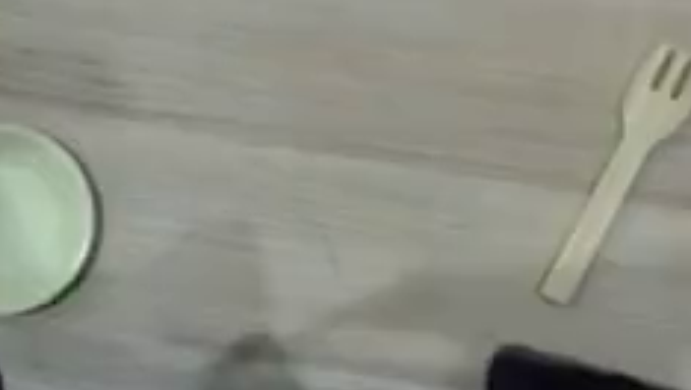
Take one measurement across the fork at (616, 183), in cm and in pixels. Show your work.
Physical size ≈ 11.3 cm
Edge pixels: (558, 301), (684, 50)
Size in pixels = sqrt((684 - 558)^2 + (301 - 50)^2) = 281 px
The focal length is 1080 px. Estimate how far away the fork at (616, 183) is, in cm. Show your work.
Depth = focal length * physical size / size in pixels = 1080 * 11.3 / 281 = 43.4 cm
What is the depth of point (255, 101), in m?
0.449
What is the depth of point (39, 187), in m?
0.451
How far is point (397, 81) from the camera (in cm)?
44.5
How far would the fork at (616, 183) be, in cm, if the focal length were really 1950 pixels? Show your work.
Depth = focal length * physical size / size in pixels = 1950 * 11.3 / 281 = 78.4 cm
